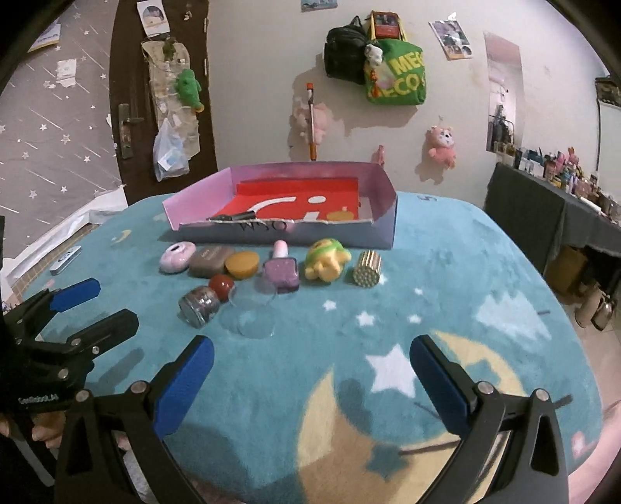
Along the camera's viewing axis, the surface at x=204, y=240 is 309 mm out.
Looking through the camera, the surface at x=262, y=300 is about 216 mm away.
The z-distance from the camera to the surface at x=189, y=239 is 311 mm.
